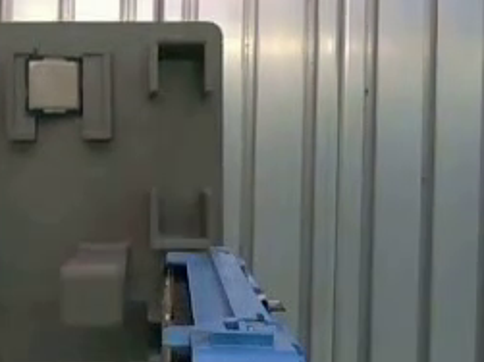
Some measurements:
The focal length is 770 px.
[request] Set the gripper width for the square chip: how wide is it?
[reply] 32 millimeters
